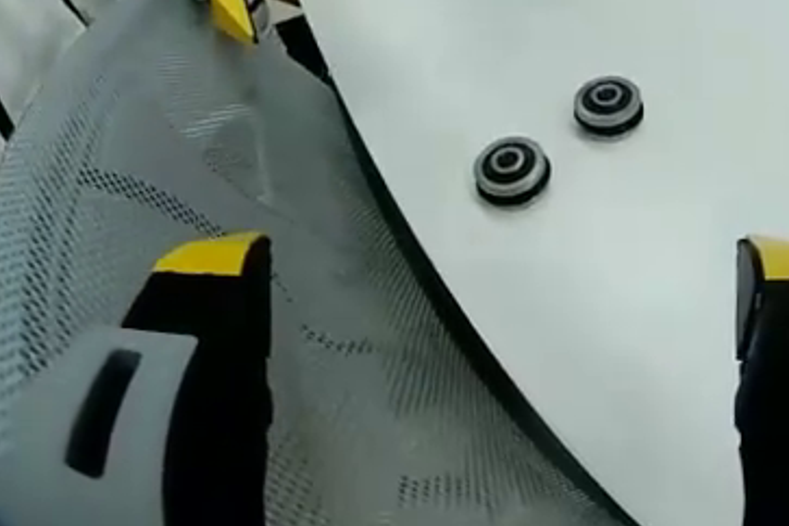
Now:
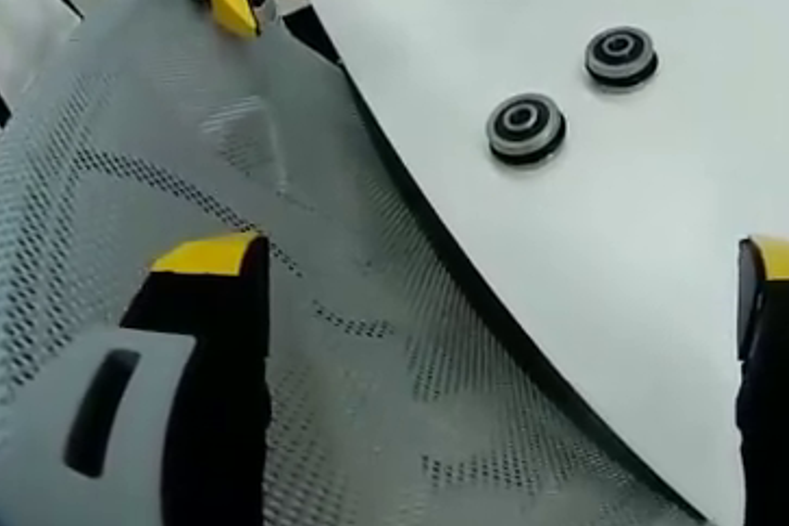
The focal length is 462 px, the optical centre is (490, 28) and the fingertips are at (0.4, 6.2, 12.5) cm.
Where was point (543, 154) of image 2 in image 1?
[528, 196]
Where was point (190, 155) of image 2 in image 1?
[187, 176]
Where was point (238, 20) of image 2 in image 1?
[236, 27]
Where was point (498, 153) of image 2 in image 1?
[485, 193]
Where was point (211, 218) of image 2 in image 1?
[203, 235]
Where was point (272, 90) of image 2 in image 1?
[261, 99]
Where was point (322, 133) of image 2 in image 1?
[313, 155]
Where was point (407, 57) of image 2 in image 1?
[401, 82]
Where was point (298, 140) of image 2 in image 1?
[286, 154]
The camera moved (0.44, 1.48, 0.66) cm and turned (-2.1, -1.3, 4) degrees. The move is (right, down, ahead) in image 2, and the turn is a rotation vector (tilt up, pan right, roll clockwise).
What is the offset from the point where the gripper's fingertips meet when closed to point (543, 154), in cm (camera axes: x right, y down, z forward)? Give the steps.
Same point in image 1: (528, 196)
Lens distortion: too large to triangulate
Depth ≈ 23.7 cm
Right of the camera ≈ 2.8 cm
Down from the camera ≈ 6.6 cm
Offset = (right, down, depth) - fingertips = (2.8, 6.6, 23.7) - (0.4, 6.2, 12.5) = (2.4, 0.4, 11.2) cm
Between the fingers? no
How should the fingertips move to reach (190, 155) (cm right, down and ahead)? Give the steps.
Same point in image 1: (187, 176)
Lens distortion: too large to triangulate
Depth ≈ 19.2 cm
Right of the camera ≈ -15.2 cm
Down from the camera ≈ 6.4 cm
Offset = (right, down, depth) - fingertips = (-15.2, 6.4, 19.2) - (0.4, 6.2, 12.5) = (-15.6, 0.2, 6.7) cm
Between the fingers? no
